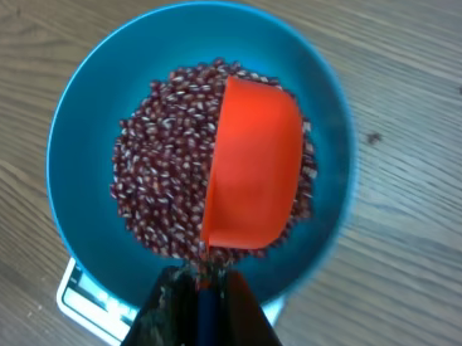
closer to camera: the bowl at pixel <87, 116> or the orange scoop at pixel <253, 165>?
The orange scoop is nearer the lens.
